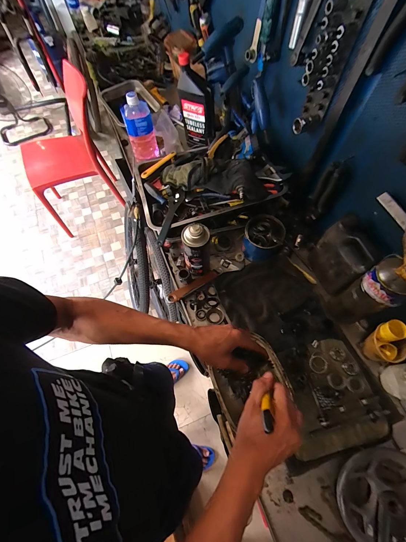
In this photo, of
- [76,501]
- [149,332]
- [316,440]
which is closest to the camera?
[76,501]

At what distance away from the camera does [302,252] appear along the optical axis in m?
0.685

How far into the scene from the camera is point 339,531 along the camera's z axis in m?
0.417

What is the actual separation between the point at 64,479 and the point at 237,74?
0.847 metres

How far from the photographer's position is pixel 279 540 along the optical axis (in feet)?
1.374

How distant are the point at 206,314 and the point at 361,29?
0.607 metres

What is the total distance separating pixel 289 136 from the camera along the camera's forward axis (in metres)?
0.615

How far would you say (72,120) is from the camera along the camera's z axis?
224.5cm

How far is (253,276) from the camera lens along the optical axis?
649 mm

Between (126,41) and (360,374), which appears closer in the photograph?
(360,374)

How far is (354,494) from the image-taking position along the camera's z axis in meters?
0.447

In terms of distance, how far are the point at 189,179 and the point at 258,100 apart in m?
0.265

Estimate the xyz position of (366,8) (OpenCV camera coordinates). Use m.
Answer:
(0.259, -0.413, 0.388)

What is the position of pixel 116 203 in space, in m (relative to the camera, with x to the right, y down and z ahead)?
(-0.682, -0.528, 1.897)

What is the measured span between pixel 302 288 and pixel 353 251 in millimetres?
163

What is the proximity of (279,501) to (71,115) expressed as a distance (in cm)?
284.8

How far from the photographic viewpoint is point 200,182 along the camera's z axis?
60.8 cm

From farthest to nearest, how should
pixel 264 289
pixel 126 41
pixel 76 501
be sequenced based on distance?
pixel 126 41
pixel 264 289
pixel 76 501

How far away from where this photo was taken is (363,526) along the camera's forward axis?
41.3cm

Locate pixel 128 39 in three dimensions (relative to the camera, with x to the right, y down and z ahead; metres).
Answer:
(-0.363, -1.127, 1.205)

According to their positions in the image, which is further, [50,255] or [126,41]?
[50,255]

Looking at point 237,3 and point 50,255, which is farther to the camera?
point 50,255

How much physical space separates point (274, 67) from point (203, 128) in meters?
0.259
